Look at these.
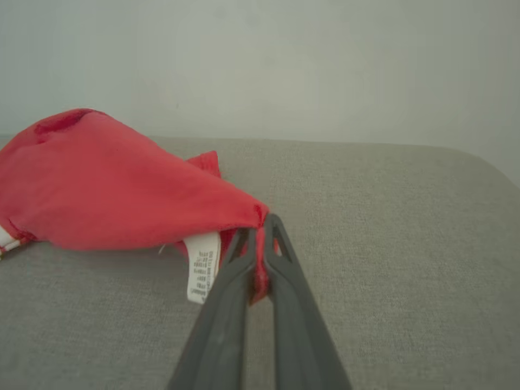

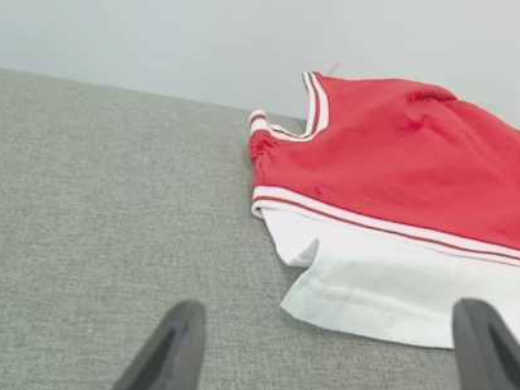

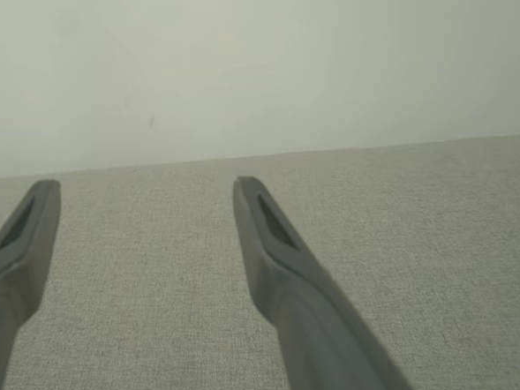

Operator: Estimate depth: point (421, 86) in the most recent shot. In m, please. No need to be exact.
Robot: 0.61
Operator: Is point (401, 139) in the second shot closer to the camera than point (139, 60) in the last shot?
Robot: Yes
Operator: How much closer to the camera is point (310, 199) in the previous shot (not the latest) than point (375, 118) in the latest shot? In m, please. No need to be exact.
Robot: 0.32
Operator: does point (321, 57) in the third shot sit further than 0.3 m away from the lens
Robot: Yes
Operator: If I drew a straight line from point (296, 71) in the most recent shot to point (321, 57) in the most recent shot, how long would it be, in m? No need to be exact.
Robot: 0.04
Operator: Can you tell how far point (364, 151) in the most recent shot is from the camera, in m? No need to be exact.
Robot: 0.48
